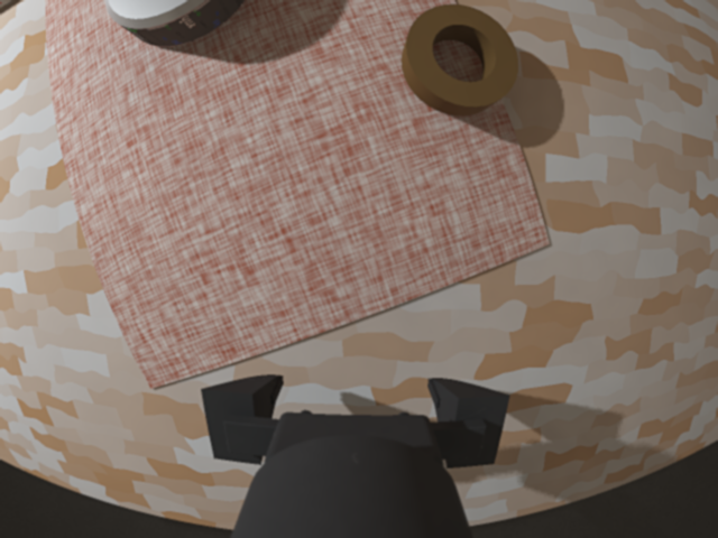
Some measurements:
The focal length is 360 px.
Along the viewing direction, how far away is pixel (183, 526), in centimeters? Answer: 119.9 centimeters
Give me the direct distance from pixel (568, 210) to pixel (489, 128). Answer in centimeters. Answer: 6.5 centimeters
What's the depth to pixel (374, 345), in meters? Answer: 0.190 meters
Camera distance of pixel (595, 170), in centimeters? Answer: 17.5 centimeters
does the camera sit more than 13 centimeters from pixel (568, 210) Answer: yes
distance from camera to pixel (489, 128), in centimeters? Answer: 17.0 centimeters
